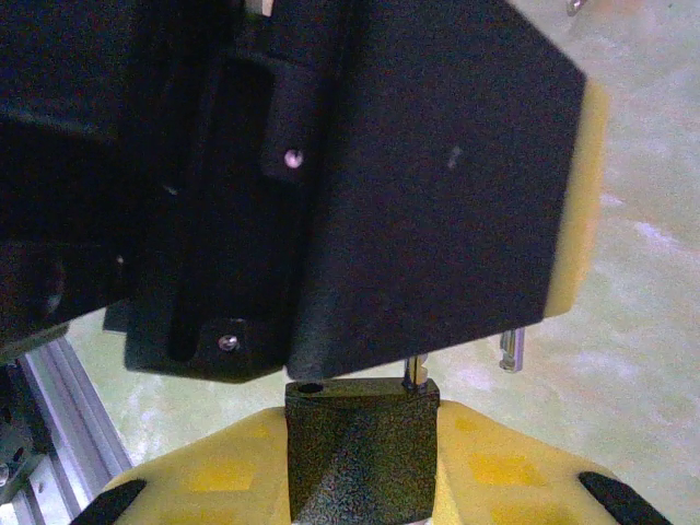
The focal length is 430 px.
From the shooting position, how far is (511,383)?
0.17 meters

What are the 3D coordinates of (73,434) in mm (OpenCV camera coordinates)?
(-187, 115, 282)

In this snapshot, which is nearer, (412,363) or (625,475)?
(412,363)

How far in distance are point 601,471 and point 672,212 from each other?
0.14m

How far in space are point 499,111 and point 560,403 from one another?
143mm

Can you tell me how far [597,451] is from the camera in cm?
15.3

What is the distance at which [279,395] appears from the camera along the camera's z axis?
8.56 inches

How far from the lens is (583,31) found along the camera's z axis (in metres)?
0.20

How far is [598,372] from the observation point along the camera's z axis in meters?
0.16

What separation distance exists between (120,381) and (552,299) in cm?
28.5

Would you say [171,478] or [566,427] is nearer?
[171,478]

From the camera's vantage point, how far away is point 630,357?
15.6cm

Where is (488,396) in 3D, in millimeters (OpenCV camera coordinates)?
(56, 55, 174)

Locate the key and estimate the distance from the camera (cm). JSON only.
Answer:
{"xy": [356, 471], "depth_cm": 8.2}

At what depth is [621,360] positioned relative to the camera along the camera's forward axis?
0.16 meters

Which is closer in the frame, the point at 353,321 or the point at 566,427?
the point at 353,321

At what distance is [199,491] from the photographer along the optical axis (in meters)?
0.06
